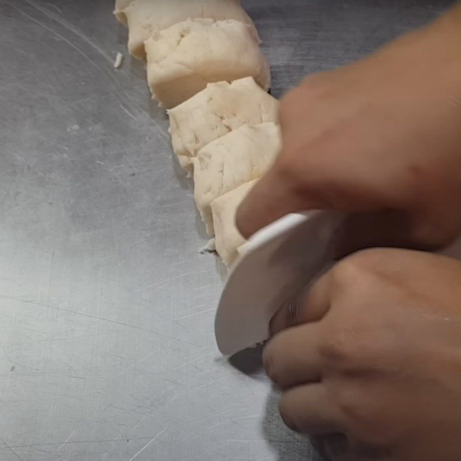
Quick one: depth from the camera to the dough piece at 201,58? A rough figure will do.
~47 cm

